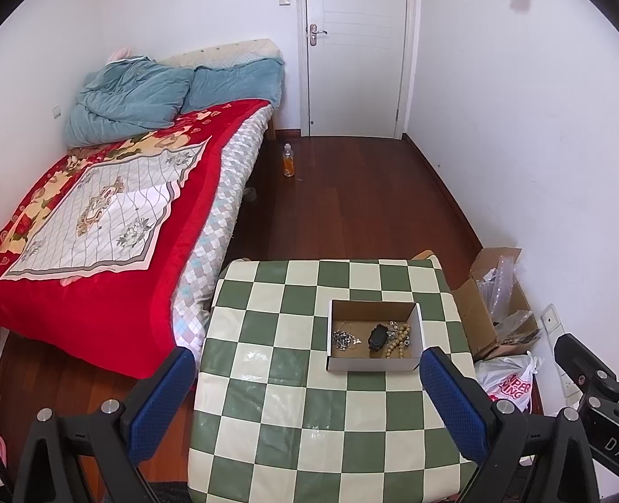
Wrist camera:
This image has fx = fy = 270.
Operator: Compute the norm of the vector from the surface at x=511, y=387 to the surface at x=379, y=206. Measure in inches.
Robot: 47.3
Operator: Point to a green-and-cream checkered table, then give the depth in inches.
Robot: x=285, y=412, 16.8 inches
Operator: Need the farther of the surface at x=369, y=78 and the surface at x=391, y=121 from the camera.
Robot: surface at x=391, y=121
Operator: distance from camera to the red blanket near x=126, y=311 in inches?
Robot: 20.4
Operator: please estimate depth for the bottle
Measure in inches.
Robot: 68.3
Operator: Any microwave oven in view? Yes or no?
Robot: no
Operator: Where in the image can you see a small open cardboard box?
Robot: x=374, y=364
